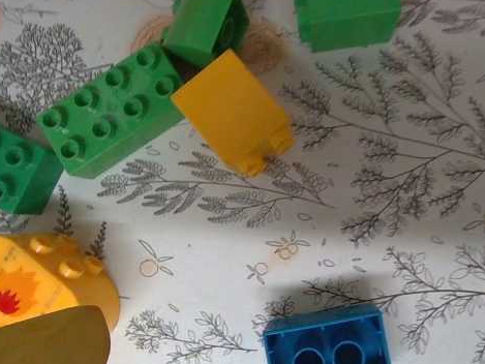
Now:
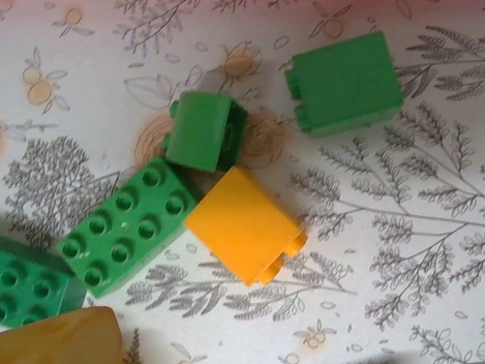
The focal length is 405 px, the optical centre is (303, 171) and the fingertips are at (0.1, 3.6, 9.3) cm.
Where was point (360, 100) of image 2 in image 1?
[361, 4]
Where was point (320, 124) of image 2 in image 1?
[320, 19]
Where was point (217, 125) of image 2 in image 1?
[217, 10]
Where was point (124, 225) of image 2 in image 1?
[110, 102]
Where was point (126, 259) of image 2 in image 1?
[107, 135]
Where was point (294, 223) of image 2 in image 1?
[282, 111]
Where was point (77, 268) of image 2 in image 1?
[54, 140]
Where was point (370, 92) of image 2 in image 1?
out of view
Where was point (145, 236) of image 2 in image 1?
[130, 114]
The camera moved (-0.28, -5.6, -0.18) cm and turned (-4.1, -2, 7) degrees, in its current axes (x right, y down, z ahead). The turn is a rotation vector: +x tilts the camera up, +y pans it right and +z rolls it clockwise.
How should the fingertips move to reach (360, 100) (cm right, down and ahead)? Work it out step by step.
Same point in image 1: (361, 4)
Lens distortion: small
With the camera's turn undone = (361, 4) rotated by (4.1, 2, -7) degrees = (354, -39)
Parallax in y = -39 - 100 = -139 px
Pixels from centre = -39 - 171 = -210 px
Depth = (focal length · move down - pixels from centre · move ahead) / parallax = (405 · (-5.6) - (-210) · (-0.18)) / (-139) = (-2268 - 37.8) / (-139) = -2305.8 / (-139) = 16.6 cm
Right of the camera = (x - centre x) · depth / focal length = (360 - 303) · 16.6 / 405 = 2.3 cm
Down from the camera = (y - centre y) · depth / focal length = (100 - 171) · 16.6 / 405 = -2.9 cm
Offset = (right, down, depth) - fingertips = (2.3, -2.9, 16.6) - (0.1, 3.6, 9.3) = (2.2, -6.5, 7.3) cm
Would closing now pinch that exact spot? no
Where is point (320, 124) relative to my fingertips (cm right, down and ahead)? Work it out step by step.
Same point in image 1: (320, 19)
Lens distortion: small
With the camera's turn undone = (320, 19) rotated by (4.1, 2, -7) degrees = (314, -17)
Parallax in y = -17 - 124 = -141 px
Pixels from centre = -17 - 171 = -188 px
Depth = (focal length · move down - pixels from centre · move ahead) / parallax = (405 · (-5.6) - (-188) · (-0.18)) / (-141) = (-2268 - 33.84) / (-141) = -2301.84 / (-141) = 16.3 cm
Right of the camera = (x - centre x) · depth / focal length = (320 - 303) · 16.3 / 405 = 0.7 cm
Down from the camera = (y - centre y) · depth / focal length = (124 - 171) · 16.3 / 405 = -1.9 cm
Offset = (right, down, depth) - fingertips = (0.7, -1.9, 16.3) - (0.1, 3.6, 9.3) = (0.6, -5.5, 7.0) cm
Would closing now pinch that exact spot? no
